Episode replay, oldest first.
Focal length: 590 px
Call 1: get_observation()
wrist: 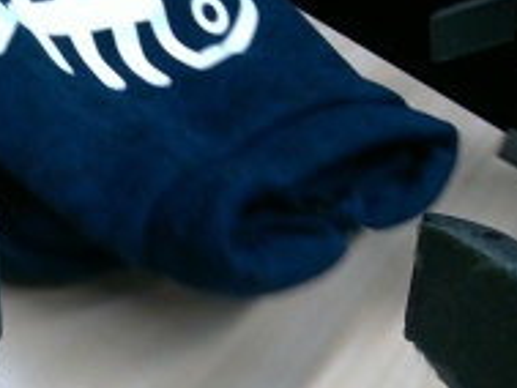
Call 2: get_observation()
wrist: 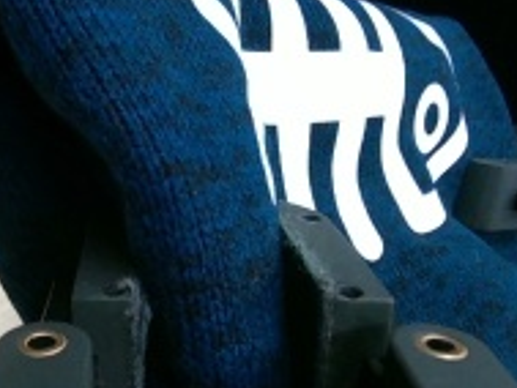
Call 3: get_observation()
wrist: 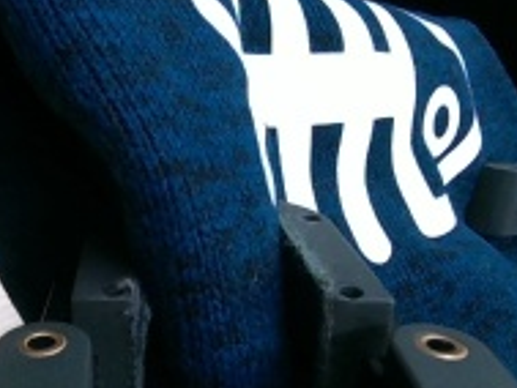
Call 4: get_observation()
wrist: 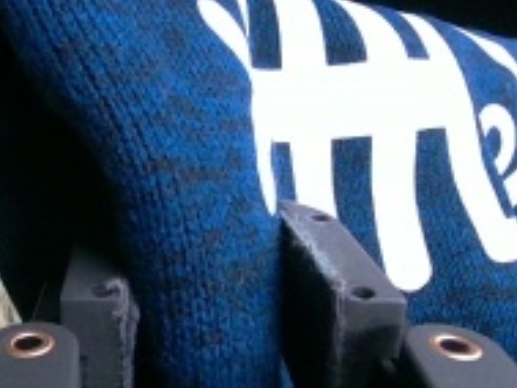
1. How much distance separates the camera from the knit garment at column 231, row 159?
Its depth is about 87 millimetres.
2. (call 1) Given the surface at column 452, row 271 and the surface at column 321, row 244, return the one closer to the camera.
Closer: the surface at column 452, row 271
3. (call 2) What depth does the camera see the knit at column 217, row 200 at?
Roughly 81 millimetres.
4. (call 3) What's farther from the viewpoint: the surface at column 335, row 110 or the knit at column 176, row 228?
The surface at column 335, row 110 is the farther one.
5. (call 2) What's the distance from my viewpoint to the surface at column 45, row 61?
Looks like 73 millimetres.
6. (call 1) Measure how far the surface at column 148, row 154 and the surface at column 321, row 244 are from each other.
Somewhere around 57 millimetres.
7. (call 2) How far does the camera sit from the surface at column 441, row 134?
Roughly 204 millimetres from the viewpoint.
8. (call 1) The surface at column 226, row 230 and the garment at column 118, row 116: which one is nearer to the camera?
That's the surface at column 226, row 230.
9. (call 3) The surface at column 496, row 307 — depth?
It's roughly 187 millimetres from the lens.
